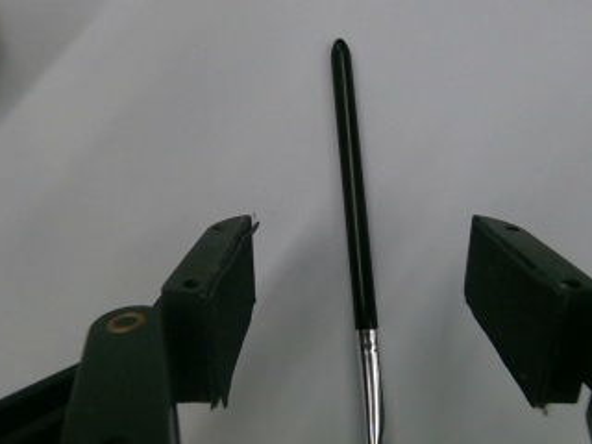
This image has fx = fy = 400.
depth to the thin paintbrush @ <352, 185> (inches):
5
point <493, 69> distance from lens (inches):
6
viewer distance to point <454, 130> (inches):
6
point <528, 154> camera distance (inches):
5
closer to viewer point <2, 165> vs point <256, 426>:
point <256, 426>
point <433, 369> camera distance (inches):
5
